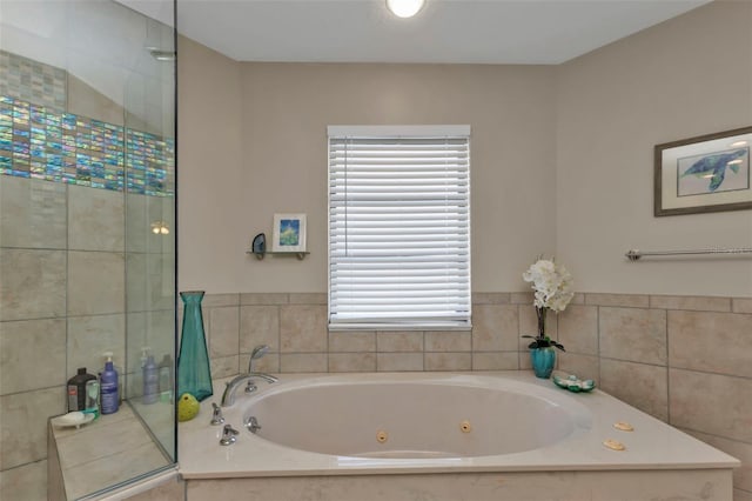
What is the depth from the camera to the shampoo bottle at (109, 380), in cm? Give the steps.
Edge pixels: (109, 352), (109, 414)
True span parallel to the image plane ≈ 24.9 cm
Span in the image = 414 - 352 = 62 px
Focal length ≈ 370 px
Distance = focal length · true span / span in the image = 370 · 24.9 / 62 = 148.6 cm
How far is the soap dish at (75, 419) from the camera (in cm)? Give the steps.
Edge pixels: (50, 419), (94, 419)
True span parallel to the image plane ≈ 16.3 cm
Span in the image = 94 - 50 = 44 px
Distance = focal length · true span / span in the image = 370 · 16.3 / 44 = 137.1 cm
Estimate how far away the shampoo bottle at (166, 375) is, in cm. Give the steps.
Edge pixels: (165, 354), (166, 401)
True span parallel to the image plane ≈ 17.2 cm
Span in the image = √((166 - 165)² + (401 - 354)²) = 47 px
Distance = focal length · true span / span in the image = 370 · 17.2 / 47 = 135.4 cm
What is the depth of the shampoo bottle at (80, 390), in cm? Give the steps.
Edge pixels: (85, 367), (68, 412)
True span parallel to the image plane ≈ 18.7 cm
Span in the image = √((85 - 68)² + (412 - 367)²) = 48 px
Distance = focal length · true span / span in the image = 370 · 18.7 / 48 = 144.1 cm
